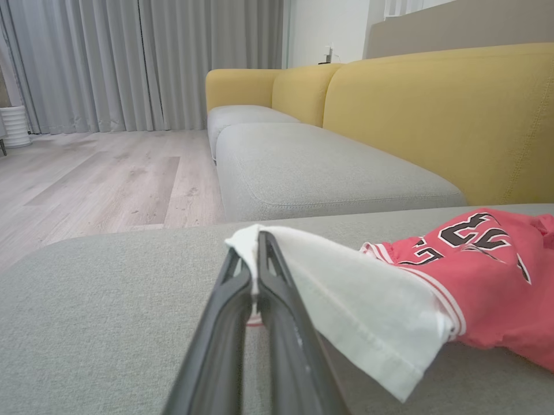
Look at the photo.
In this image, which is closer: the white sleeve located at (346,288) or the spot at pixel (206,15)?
Looking at the white sleeve located at (346,288) and the spot at pixel (206,15), the camera sits closer to the white sleeve located at (346,288).
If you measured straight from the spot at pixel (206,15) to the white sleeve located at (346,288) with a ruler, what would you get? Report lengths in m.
The Euclidean distance from the spot at pixel (206,15) to the white sleeve located at (346,288) measures 3.73 m.
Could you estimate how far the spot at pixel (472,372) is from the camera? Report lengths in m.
The distance from the camera to the spot at pixel (472,372) comes out to 0.20 m.
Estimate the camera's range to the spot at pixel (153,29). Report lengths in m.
Measured from the camera, the spot at pixel (153,29) is 2.98 m away.
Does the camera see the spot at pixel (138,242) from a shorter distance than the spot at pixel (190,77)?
yes
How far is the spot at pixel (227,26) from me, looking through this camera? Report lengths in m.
Looking through the camera, the spot at pixel (227,26) is about 3.16 m away.
